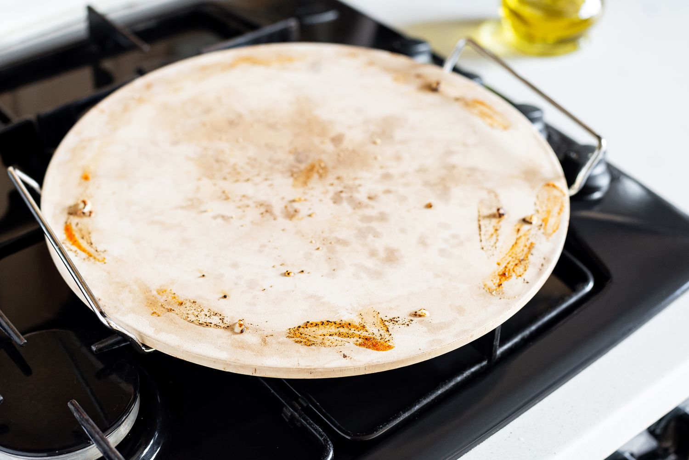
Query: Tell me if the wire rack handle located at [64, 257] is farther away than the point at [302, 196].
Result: No.
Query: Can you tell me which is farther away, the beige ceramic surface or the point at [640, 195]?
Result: The point at [640, 195].
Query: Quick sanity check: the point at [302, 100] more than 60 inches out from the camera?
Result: No.
